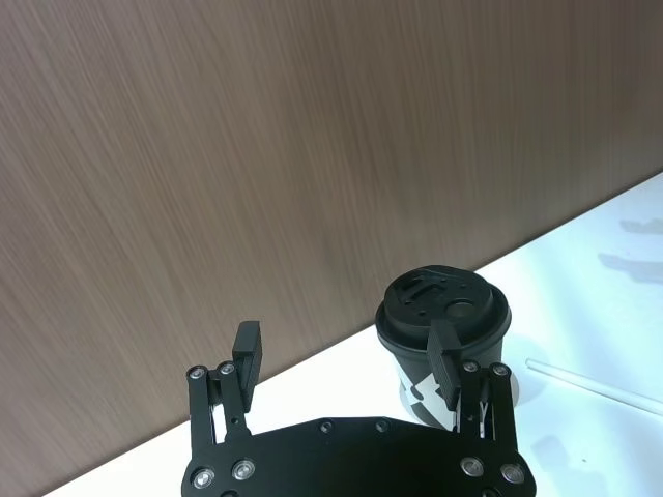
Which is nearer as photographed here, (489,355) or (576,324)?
(489,355)

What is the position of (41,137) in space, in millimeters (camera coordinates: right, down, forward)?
(-201, -79, 282)

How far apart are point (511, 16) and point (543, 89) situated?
9.3 centimetres

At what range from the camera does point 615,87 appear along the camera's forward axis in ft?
1.654

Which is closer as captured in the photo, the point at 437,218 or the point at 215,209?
the point at 215,209

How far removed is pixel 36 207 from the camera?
0.292m

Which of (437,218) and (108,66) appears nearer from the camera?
(108,66)

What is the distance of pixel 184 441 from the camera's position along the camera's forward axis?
1.206ft

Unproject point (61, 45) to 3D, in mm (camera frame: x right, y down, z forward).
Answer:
(-181, -138, 271)

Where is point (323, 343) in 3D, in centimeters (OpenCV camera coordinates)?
(-0.7, 9.8, 43.3)

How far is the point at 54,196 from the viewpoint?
295 mm

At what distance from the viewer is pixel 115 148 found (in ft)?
0.991

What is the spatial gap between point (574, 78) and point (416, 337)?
1.331ft

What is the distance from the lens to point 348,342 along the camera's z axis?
1.425ft

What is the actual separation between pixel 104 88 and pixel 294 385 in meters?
0.301

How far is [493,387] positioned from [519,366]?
0.225 meters

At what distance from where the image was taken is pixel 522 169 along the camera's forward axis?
1.573 ft

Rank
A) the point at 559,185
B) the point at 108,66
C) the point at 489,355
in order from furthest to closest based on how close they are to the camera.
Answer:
1. the point at 559,185
2. the point at 108,66
3. the point at 489,355

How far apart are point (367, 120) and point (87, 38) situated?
0.743 feet

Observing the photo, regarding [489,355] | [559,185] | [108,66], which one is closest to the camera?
[489,355]

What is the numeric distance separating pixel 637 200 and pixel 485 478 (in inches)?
22.85

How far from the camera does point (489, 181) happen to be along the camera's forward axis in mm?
464

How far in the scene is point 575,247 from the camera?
476 mm
